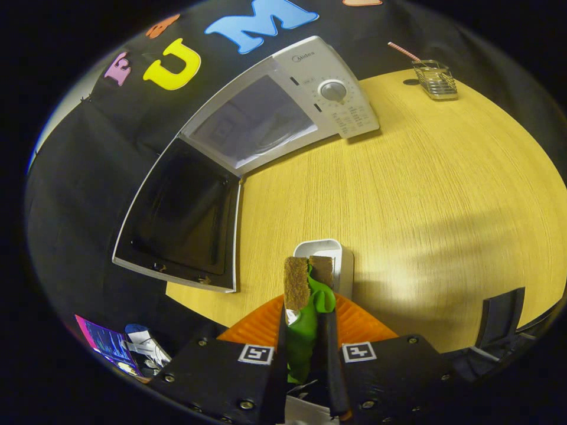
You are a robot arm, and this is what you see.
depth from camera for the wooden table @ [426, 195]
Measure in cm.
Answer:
21.6
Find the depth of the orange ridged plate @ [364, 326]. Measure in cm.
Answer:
8.1
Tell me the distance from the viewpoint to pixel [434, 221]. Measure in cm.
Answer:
19.7
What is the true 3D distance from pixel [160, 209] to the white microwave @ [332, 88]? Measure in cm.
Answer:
35.7
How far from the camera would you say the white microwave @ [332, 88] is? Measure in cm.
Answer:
22.8
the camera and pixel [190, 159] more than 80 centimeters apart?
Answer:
no
